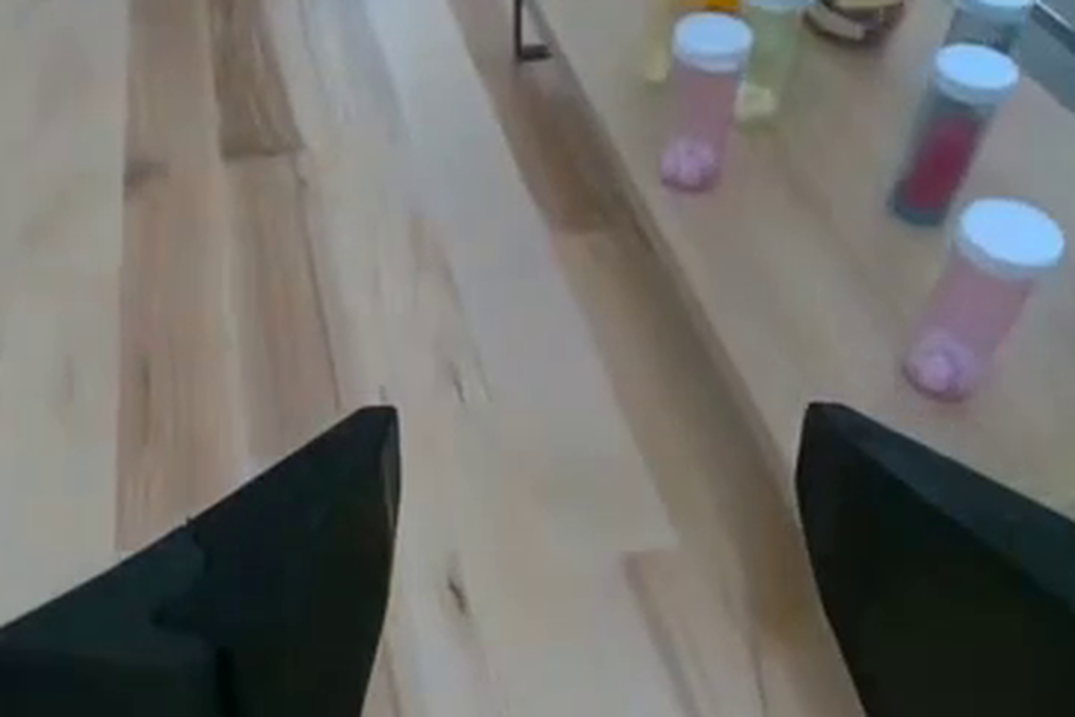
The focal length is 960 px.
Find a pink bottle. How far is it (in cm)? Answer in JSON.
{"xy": [1011, 244], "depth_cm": 25.5}
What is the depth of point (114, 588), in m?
0.065
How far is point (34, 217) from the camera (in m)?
0.415
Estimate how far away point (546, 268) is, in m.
0.399
